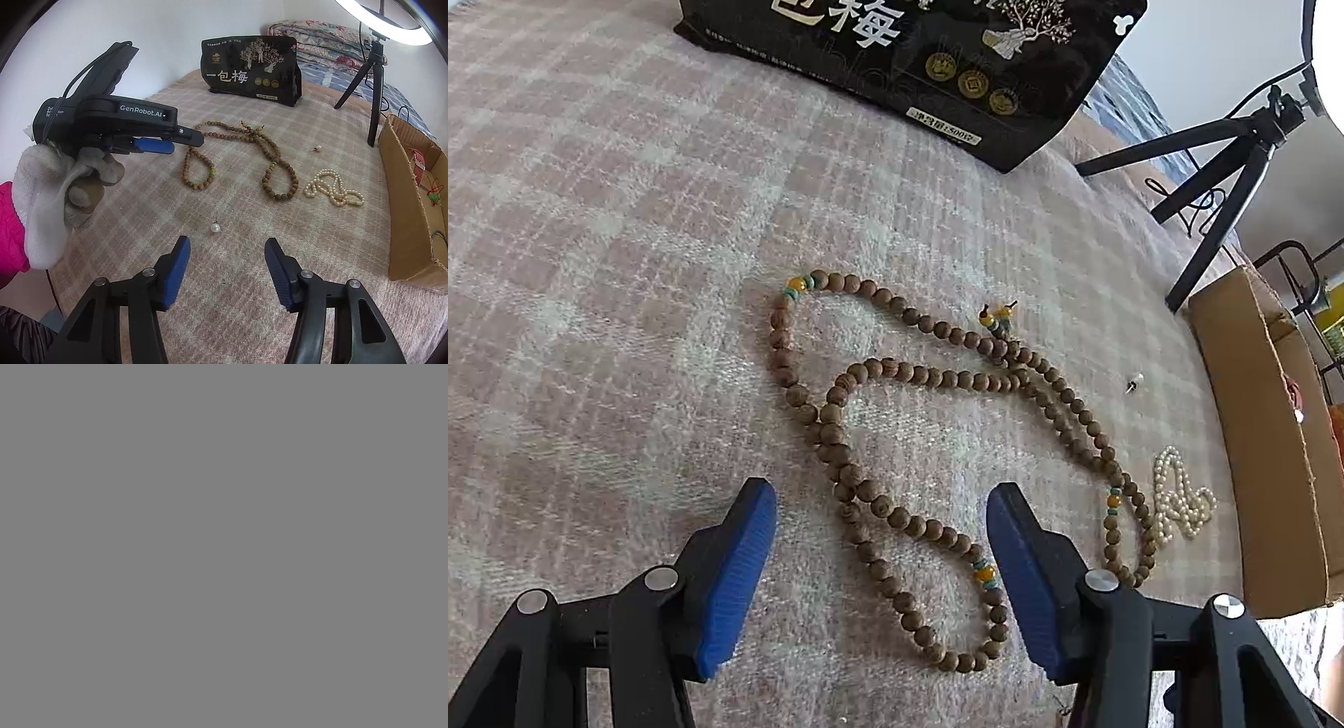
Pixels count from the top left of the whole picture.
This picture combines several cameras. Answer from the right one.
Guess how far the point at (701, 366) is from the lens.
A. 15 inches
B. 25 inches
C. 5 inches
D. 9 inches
C
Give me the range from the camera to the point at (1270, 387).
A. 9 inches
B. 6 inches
A
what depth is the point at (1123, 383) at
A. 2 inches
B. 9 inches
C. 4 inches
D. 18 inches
B
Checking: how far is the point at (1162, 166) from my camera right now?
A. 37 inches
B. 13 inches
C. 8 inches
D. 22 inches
D
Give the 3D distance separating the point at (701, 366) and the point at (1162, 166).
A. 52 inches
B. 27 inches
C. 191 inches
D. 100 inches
B
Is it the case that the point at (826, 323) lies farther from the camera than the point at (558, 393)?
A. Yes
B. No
A
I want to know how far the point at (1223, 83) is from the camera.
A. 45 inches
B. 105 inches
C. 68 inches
A
